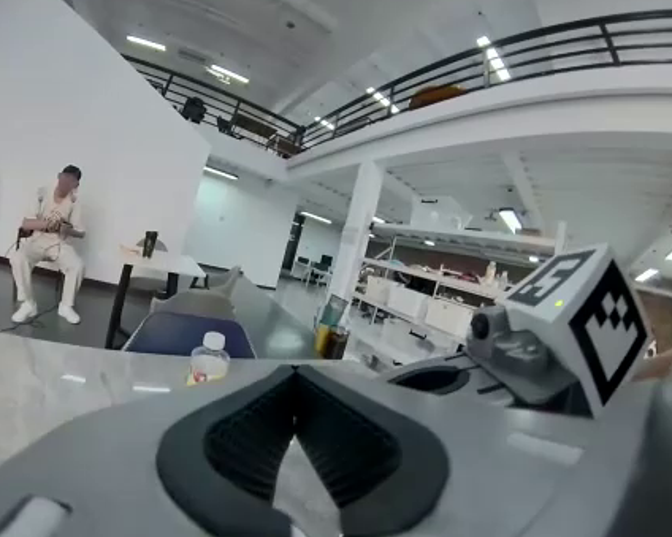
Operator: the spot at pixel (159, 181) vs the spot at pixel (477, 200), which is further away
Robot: the spot at pixel (477, 200)
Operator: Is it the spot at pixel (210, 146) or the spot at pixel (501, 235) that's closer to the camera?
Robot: the spot at pixel (501, 235)
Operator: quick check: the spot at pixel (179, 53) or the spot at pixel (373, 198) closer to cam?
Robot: the spot at pixel (373, 198)
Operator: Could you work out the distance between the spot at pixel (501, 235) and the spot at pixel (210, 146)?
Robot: about 10.4 ft
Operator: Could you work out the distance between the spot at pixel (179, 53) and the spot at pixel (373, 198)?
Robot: about 22.6 ft
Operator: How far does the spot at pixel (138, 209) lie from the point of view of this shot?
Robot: about 6.8 ft
